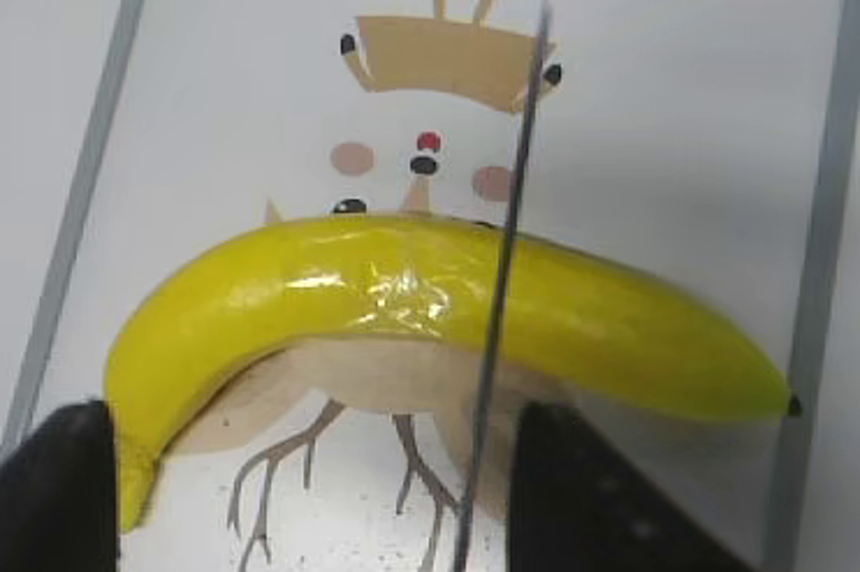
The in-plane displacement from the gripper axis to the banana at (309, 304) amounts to 1 millimeter right and 63 millimeters down.
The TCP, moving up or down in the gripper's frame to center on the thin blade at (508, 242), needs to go 48 millimeters down.
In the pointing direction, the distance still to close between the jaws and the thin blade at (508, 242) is 176 millimeters.
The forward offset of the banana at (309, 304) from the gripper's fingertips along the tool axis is 170 millimeters.
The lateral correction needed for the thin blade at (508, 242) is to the right.
